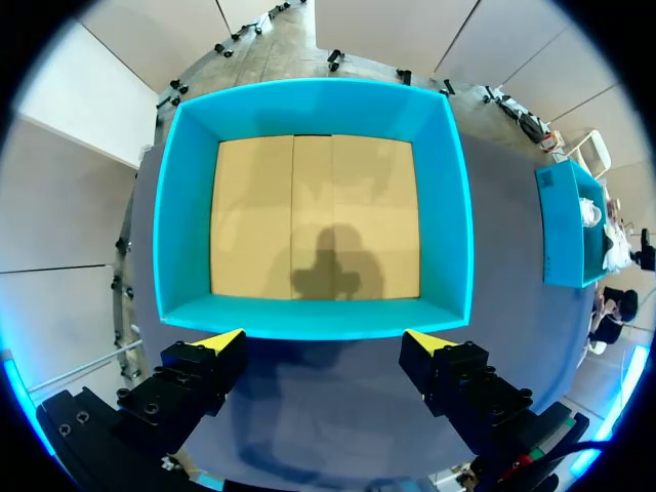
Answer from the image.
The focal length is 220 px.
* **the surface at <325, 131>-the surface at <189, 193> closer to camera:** the surface at <189, 193>
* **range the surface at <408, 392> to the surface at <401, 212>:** 34.6 centimeters
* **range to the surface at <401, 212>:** 34.0 centimeters
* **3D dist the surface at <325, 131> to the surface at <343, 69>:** 137.6 centimeters
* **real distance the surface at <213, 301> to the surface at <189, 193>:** 16.7 centimeters
